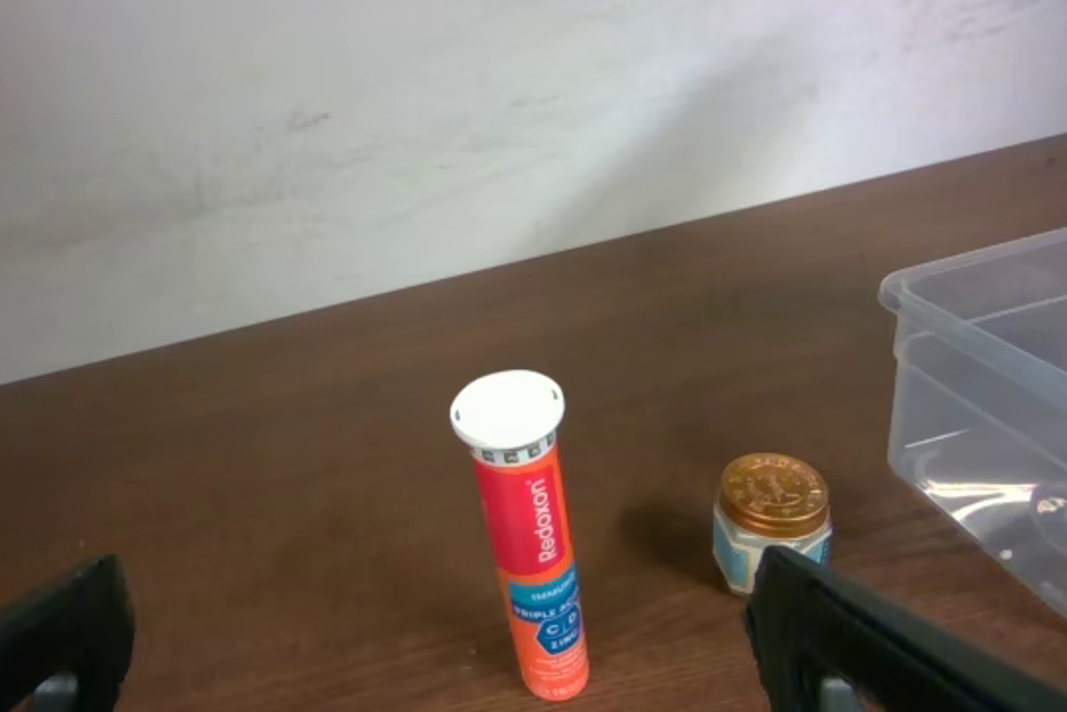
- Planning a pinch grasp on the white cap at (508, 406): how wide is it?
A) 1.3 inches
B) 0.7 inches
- A) 1.3 inches
